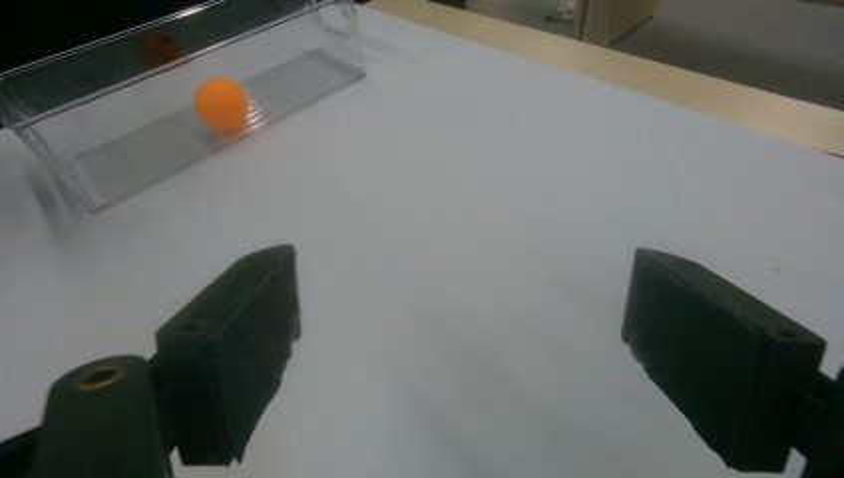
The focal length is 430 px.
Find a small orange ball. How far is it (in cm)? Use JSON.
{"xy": [221, 100], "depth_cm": 32.8}
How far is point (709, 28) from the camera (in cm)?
178.0
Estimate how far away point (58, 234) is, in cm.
29.6
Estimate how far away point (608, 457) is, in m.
0.168
